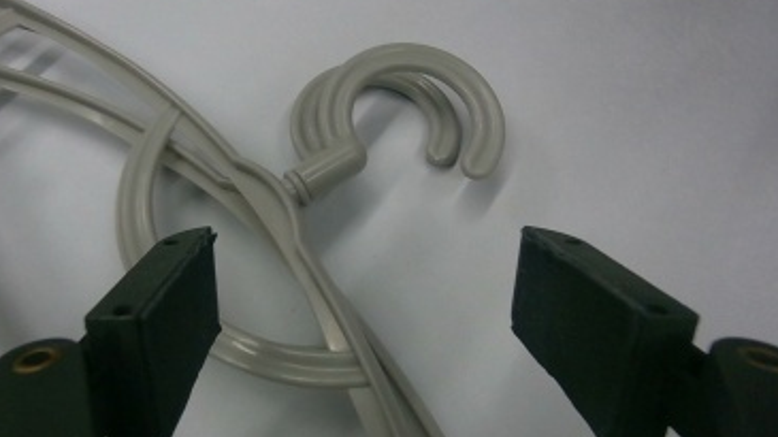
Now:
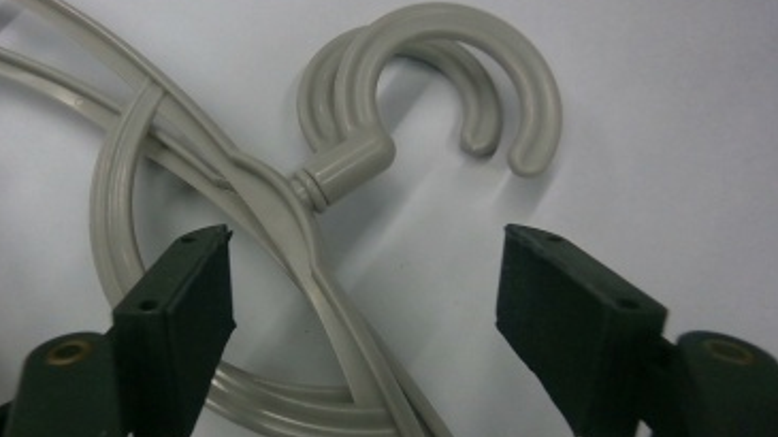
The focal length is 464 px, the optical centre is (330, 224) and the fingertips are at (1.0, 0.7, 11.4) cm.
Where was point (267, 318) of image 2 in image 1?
[261, 299]
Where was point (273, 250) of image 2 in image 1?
[268, 239]
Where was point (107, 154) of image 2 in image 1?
[132, 163]
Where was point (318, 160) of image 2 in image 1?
[304, 164]
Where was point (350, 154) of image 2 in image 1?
[330, 158]
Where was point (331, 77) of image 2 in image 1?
[316, 102]
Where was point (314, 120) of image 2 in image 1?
[303, 136]
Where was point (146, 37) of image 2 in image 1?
[168, 72]
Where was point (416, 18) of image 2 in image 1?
[383, 55]
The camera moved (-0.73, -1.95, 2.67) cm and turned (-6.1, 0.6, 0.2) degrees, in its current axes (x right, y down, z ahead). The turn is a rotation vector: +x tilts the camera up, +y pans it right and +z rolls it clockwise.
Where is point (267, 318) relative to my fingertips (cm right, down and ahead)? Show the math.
Same point in image 1: (261, 299)
Lens distortion: small
Without the rotation = (261, 299) rotated by (6.1, -0.6, -0.2) degrees = (257, 249)
Shift in y = 249 - 318 = -69 px
Pixels from centre = 249 - 224 = 25 px
Depth = (focal length * move down - pixels from centre * move ahead) / shift = (464 * (-1.95) - 25 * 2.67) / (-69) = (-904.8 - 66.75) / (-69) = -971.55 / (-69) = 14.1 cm
Right of the camera = (x - centre x) * depth / focal length = (267 - 330) * 14.1 / 464 = -1.9 cm
Down from the camera = (y - centre y) * depth / focal length = (318 - 224) * 14.1 / 464 = 2.9 cm
From the fingertips = (right, down, depth) - fingertips = (-1.9, 2.9, 14.1) - (1.0, 0.7, 11.4) = (-2.9, 2.2, 2.7) cm
Is that point where the fingertips would close? no
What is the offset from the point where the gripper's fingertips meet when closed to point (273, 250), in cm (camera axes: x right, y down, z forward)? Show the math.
Same point in image 1: (268, 239)
Lens distortion: small
Without the rotation = (268, 239) rotated by (6.1, -0.6, -0.2) degrees = (263, 190)
Shift in y = 190 - 250 = -60 px
Pixels from centre = 190 - 224 = -34 px
Depth = (focal length * move down - pixels from centre * move ahead) / shift = (464 * (-1.95) - (-34) * 2.67) / (-60) = (-904.8 - (-90.78)) / (-60) = -814.02 / (-60) = 13.6 cm
Right of the camera = (x - centre x) * depth / focal length = (273 - 330) * 13.6 / 464 = -1.7 cm
Down from the camera = (y - centre y) * depth / focal length = (250 - 224) * 13.6 / 464 = 0.8 cm
From the fingertips = (right, down, depth) - fingertips = (-1.7, 0.8, 13.6) - (1.0, 0.7, 11.4) = (-2.7, 0.1, 2.2) cm
Is that point where the fingertips would close? no
